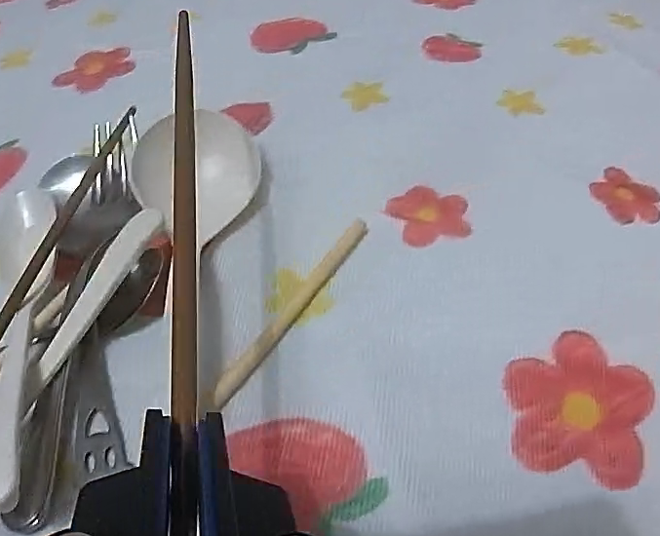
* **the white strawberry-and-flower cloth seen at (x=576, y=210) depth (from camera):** 242 millimeters
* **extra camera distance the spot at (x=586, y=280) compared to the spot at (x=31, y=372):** 37 millimeters
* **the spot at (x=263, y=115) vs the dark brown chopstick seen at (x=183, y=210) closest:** the dark brown chopstick seen at (x=183, y=210)
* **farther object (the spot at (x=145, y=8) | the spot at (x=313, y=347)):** the spot at (x=145, y=8)
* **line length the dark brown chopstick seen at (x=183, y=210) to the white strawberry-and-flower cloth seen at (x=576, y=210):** 169 millimeters
